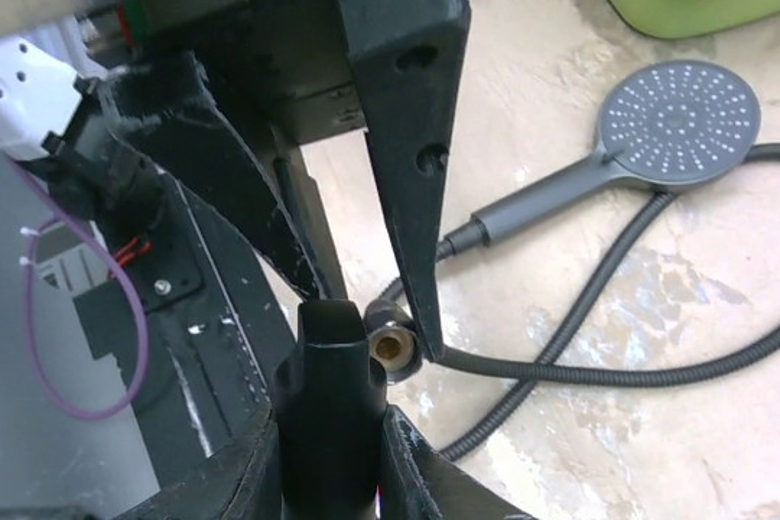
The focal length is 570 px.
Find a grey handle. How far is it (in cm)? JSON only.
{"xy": [551, 194], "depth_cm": 46.3}
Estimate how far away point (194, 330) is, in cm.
49.3
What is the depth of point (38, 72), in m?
0.365
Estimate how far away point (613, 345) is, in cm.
44.9
